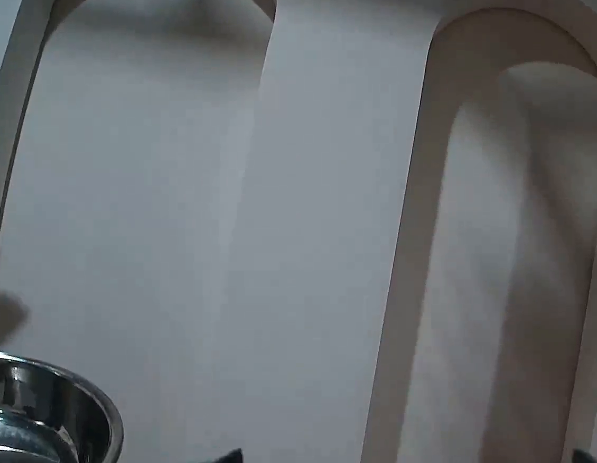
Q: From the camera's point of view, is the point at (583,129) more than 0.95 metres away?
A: Yes
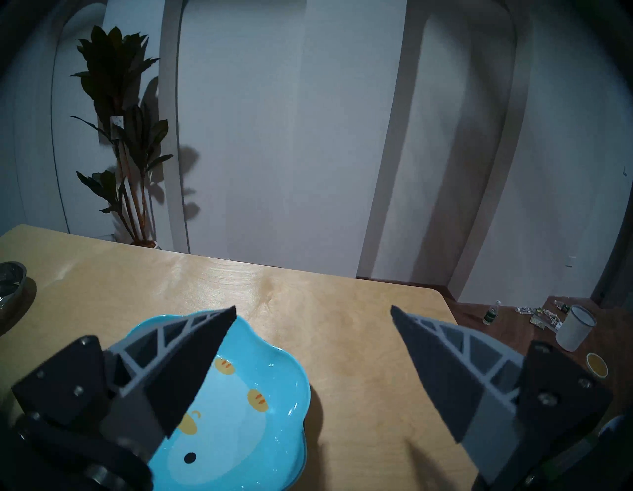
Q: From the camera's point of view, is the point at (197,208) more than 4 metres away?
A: No
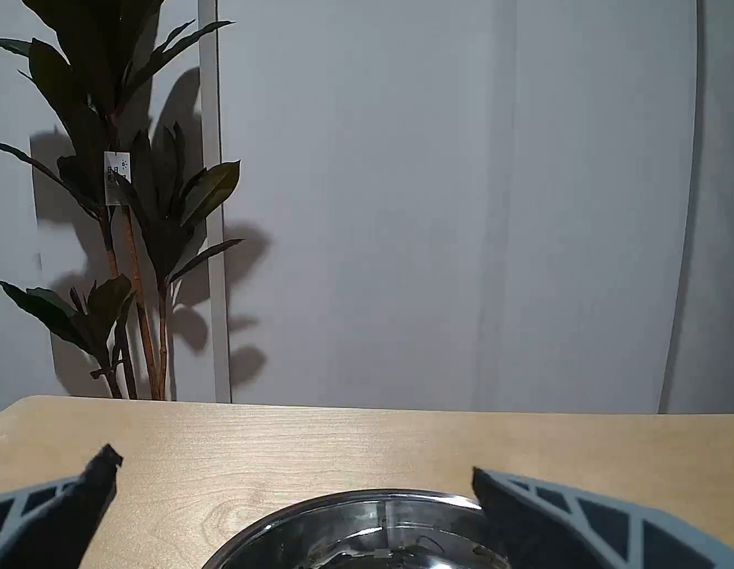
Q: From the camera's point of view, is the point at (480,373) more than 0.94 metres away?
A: Yes
